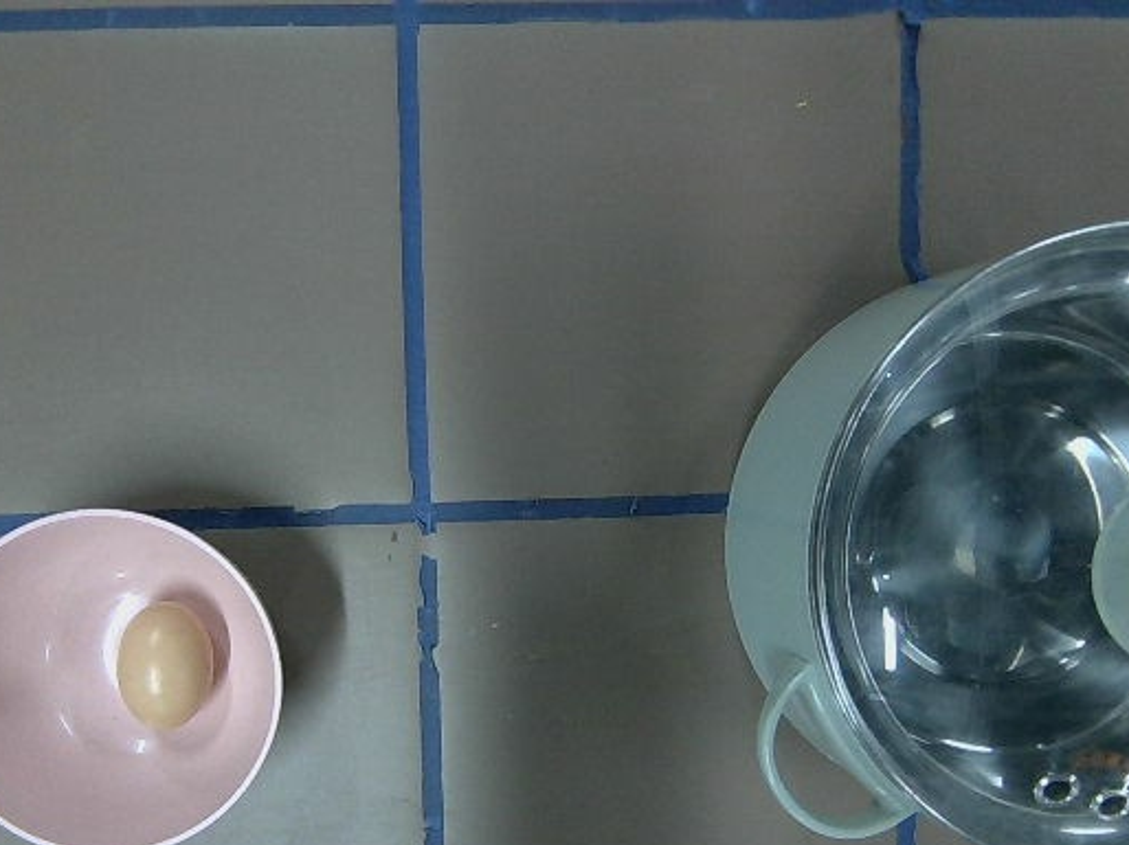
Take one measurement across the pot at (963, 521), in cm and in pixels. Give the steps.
Actual size ≈ 20.9 cm
Edge pixels: (962, 273), (962, 832)
Size in pixels = 832 − 273 = 559 px
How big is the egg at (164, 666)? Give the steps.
Actual size ≈ 5.7 cm
Edge pixels: (164, 602), (164, 727)
Size in pixels = 727 − 602 = 125 px
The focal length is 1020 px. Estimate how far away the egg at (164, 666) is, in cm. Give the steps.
Distance from the camera = focal length × actual size / size in pixels = 1020 × 5.7 / 125 = 46.5 cm
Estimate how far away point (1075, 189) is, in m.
0.499
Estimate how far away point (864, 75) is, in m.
0.493
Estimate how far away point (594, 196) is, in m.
0.492
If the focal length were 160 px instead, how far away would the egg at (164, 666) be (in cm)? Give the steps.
Distance from the camera = focal length × actual size / size in pixels = 160 × 5.7 / 125 = 7.3 cm
